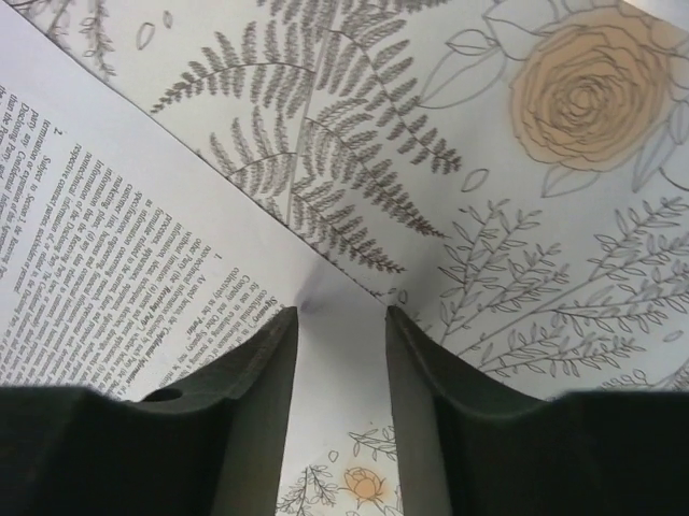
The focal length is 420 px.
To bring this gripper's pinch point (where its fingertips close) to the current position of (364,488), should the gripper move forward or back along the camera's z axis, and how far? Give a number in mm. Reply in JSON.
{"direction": "forward", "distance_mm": 40}

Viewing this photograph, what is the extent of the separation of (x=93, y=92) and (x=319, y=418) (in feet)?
0.479

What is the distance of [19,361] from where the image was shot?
0.195 metres

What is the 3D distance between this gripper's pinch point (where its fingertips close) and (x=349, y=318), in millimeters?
6

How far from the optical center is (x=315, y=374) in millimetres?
168

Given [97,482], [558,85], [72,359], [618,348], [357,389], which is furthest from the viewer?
[72,359]

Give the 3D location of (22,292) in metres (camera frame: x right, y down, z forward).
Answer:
(-0.137, 0.013, 0.178)

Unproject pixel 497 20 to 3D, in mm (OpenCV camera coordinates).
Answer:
(40, -63, 110)

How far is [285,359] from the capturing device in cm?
11.5

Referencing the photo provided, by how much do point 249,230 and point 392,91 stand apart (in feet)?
0.215

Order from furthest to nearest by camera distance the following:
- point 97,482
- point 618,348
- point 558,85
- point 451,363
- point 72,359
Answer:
point 72,359 > point 618,348 > point 558,85 > point 451,363 > point 97,482

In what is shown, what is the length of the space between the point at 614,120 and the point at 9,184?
0.669 ft

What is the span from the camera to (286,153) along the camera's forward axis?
0.438 feet

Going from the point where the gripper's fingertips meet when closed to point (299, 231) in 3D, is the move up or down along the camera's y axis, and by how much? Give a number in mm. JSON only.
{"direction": "up", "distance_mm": 30}

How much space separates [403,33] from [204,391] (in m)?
0.103

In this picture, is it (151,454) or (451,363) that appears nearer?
(151,454)

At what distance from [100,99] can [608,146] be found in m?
0.156

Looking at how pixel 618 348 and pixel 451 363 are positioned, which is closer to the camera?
pixel 451 363

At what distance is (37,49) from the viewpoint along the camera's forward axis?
0.439ft

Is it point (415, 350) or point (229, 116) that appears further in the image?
point (229, 116)

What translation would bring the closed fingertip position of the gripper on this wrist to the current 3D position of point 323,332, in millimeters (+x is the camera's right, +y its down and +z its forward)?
(-7, 7, 10)

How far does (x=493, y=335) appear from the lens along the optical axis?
0.482 feet

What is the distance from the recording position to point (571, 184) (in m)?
0.123

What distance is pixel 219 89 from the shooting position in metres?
0.129

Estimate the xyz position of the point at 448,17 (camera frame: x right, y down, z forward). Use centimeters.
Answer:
(2.7, -6.5, 11.1)

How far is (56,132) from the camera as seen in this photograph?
14.5cm

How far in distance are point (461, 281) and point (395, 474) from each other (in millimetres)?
97
